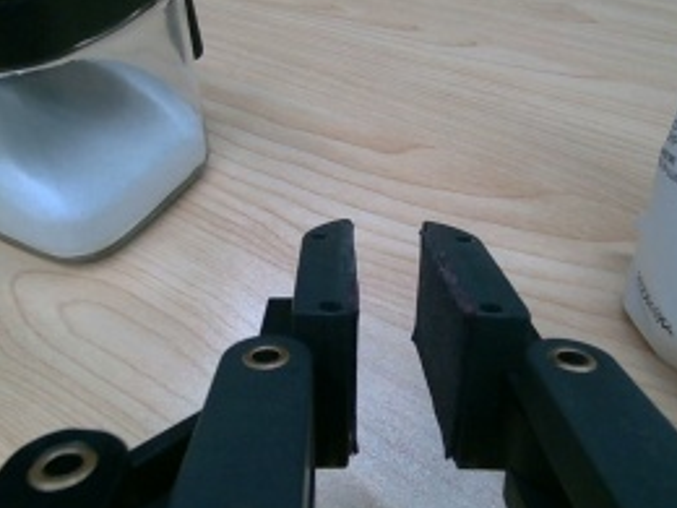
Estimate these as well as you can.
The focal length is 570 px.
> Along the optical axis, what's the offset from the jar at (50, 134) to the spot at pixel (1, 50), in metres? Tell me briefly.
Something like -0.023 meters.
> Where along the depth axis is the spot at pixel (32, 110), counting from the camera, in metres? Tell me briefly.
Roughly 0.143 meters.
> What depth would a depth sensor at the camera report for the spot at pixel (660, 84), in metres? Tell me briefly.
Close to 0.258 meters.
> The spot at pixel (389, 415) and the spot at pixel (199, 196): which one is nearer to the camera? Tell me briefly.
The spot at pixel (389, 415) is closest.
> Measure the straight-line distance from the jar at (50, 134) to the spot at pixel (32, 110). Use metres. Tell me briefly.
Roughly 0.008 meters in a straight line.
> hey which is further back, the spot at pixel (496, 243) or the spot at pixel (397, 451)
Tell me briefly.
It's the spot at pixel (496, 243).
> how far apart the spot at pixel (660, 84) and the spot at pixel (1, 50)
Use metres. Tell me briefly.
It comes to 0.262 meters.
